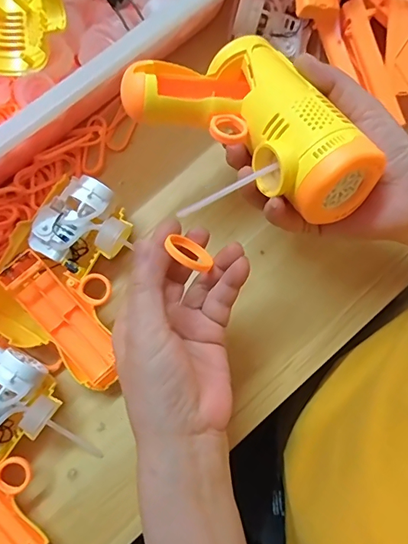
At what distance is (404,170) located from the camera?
27.0 centimetres

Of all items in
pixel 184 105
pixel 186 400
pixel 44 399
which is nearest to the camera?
pixel 186 400

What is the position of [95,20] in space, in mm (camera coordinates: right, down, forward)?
(-87, -202, 352)

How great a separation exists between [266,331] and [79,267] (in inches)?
6.14

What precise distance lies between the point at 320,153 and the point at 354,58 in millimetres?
167

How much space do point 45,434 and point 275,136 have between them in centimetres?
27.1

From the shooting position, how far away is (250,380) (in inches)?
13.57

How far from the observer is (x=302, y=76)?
28.0cm

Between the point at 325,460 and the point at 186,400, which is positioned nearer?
the point at 186,400

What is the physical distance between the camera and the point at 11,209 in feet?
1.162

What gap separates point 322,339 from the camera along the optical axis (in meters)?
0.361

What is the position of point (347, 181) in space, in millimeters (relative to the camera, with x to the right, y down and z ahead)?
(86, -54, 260)

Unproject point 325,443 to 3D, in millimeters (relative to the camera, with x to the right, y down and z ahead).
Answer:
(84, 118, 300)

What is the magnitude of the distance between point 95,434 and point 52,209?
0.580 ft

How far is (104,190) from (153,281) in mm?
116

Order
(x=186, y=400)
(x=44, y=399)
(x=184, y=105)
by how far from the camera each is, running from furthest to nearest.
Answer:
(x=44, y=399)
(x=184, y=105)
(x=186, y=400)

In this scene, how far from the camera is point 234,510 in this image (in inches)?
10.46

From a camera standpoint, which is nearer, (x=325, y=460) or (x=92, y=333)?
(x=325, y=460)

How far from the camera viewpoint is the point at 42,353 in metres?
0.352

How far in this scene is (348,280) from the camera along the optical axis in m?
0.362

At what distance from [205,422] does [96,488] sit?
5.62 inches

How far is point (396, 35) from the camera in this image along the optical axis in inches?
13.36
